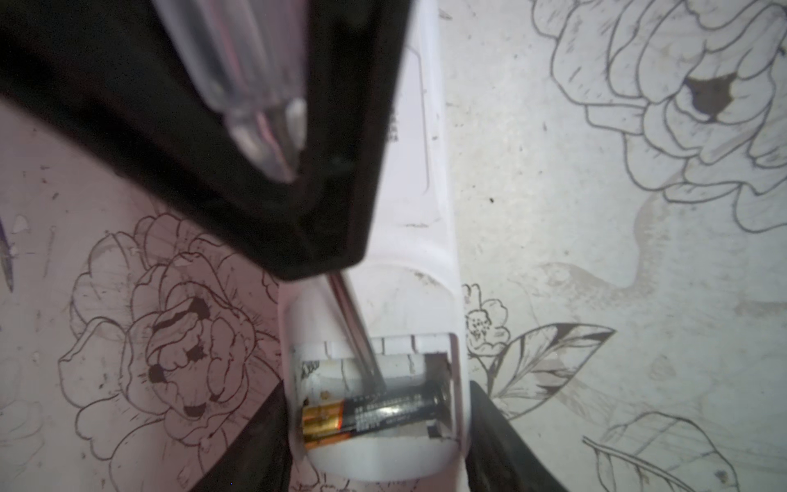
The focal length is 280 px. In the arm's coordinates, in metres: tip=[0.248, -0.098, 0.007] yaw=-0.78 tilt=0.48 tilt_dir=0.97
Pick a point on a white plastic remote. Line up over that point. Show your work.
White plastic remote: at (417, 238)
Going straight down, the gripper lands at: (375, 400)
Offset right in the image ≈ 0.014 m
Offset up in the image ≈ 0.052 m
Image right, in the arm's axes = (cos(yaw), sin(yaw)) = (cos(-0.78), sin(-0.78)) = (0.711, -0.703)
Image up, in the arm's axes = (-sin(yaw), cos(yaw)) = (0.703, 0.711)
Move = offset right * image right + offset up * image up = 0.014 * (0.711, -0.703) + 0.052 * (0.703, 0.711) = (0.047, 0.027) m
Goal = tip + move = (0.248, -0.098) + (0.047, 0.027) = (0.295, -0.071) m
Distance to move = sqrt(0.047^2 + 0.027^2) = 0.054 m
Lined up before moving (within 0.02 m)? 0.054 >= 0.02, so no
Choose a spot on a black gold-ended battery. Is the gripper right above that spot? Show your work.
Black gold-ended battery: at (374, 415)
Going straight down, the gripper lands at: (375, 400)
Offset right in the image ≈ 0.001 m
Offset up in the image ≈ 0.004 m
Image right, in the arm's axes = (cos(yaw), sin(yaw)) = (cos(-0.78), sin(-0.78)) = (0.711, -0.703)
Image up, in the arm's axes = (-sin(yaw), cos(yaw)) = (0.703, 0.711)
Move = offset right * image right + offset up * image up = 0.001 * (0.711, -0.703) + 0.004 * (0.703, 0.711) = (0.004, 0.002) m
Goal = tip + move = (0.248, -0.098) + (0.004, 0.002) = (0.252, -0.096) m
Distance to move = sqrt(0.004^2 + 0.002^2) = 0.004 m
Lined up (within 0.02 m)? 0.004 < 0.02, so yes
